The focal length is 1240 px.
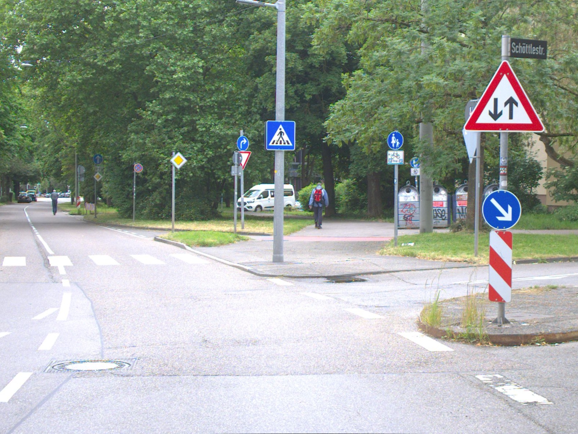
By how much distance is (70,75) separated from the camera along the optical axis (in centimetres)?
6187

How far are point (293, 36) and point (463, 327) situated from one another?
45.8 meters

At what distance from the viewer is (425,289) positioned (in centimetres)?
1968

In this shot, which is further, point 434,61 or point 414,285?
point 434,61

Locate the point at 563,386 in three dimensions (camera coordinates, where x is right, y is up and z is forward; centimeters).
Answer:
(220, -135, 991)

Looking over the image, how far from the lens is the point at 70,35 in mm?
64119

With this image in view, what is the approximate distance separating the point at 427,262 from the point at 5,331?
1299cm

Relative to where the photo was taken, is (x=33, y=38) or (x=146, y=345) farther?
(x=33, y=38)

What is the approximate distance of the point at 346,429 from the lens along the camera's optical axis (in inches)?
323

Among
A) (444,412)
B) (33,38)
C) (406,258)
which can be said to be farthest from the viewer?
(33,38)

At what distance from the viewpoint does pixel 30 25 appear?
6197 centimetres

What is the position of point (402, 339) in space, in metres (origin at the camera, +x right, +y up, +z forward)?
(1.19, -1.28, 12.97)

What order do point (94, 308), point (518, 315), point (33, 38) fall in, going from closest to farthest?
point (518, 315) → point (94, 308) → point (33, 38)

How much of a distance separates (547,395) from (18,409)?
3.99 m

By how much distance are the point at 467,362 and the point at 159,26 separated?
50035mm

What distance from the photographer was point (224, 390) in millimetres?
9853

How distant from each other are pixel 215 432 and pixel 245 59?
53.8 metres

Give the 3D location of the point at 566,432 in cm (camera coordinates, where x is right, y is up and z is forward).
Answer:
(182, -139, 806)

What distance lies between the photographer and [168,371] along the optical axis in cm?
1060

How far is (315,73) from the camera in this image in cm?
6296

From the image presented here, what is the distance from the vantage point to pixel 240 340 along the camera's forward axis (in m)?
13.1

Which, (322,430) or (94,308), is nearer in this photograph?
(322,430)

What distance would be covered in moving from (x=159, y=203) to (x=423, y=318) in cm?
4832
